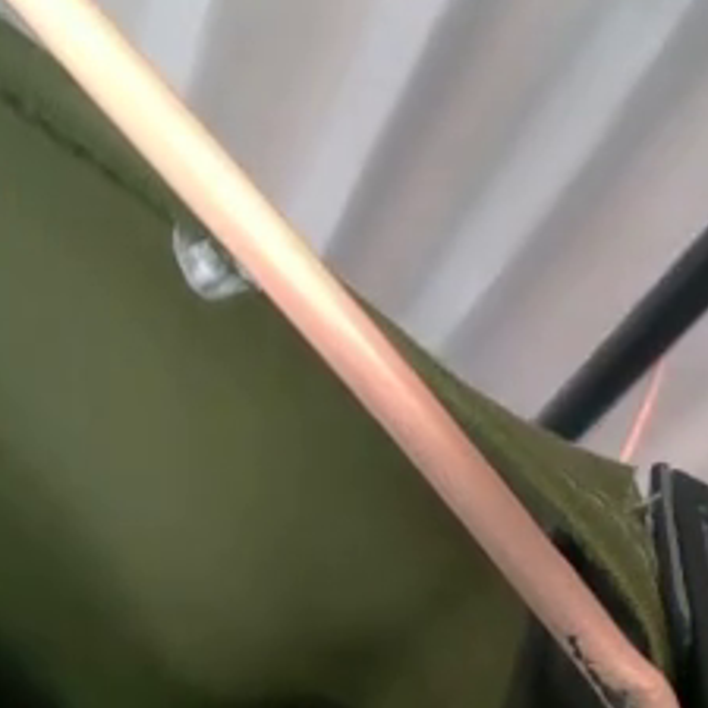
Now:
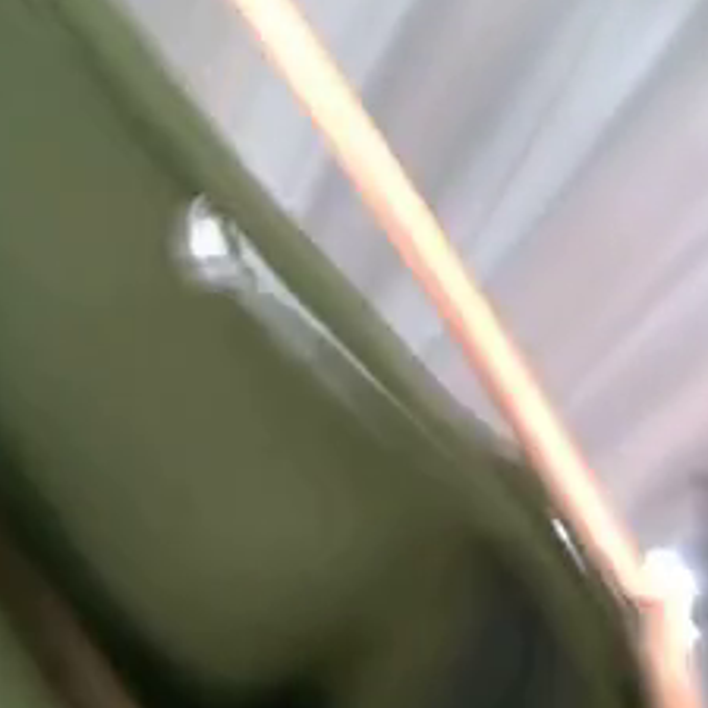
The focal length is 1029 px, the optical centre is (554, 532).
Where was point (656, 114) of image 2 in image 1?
[663, 129]
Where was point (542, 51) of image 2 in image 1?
[565, 61]
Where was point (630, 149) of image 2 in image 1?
[642, 160]
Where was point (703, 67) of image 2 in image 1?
[703, 88]
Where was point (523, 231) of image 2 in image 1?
[548, 227]
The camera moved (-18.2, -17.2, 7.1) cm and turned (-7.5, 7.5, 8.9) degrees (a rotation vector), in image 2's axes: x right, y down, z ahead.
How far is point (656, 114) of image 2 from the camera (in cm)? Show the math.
Same point in image 1: (663, 129)
Lens distortion: small
Without the rotation = (663, 129) rotated by (7.5, -7.5, -8.9) degrees = (452, -37)
Shift in x = 452 - 656 = -204 px
Pixels from centre = 452 - 554 = -102 px
Depth = (focal length * move right - pixels from centre * move ahead) / shift = (1029 * (-18.2) - (-102) * 7.1) / (-204) = (-18727.8 - (-724.2)) / (-204) = -18003.6 / (-204) = 88.3 cm
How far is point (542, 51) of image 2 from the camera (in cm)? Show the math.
Same point in image 1: (565, 61)
Lens distortion: small
Without the rotation = (565, 61) rotated by (7.5, -7.5, -8.9) degrees = (335, -105)
Shift in x = 335 - 542 = -207 px
Pixels from centre = 335 - 554 = -219 px
Depth = (focal length * move right - pixels from centre * move ahead) / shift = (1029 * (-18.2) - (-219) * 7.1) / (-207) = (-18727.8 - (-1554.9)) / (-207) = -17172.9 / (-207) = 83.0 cm
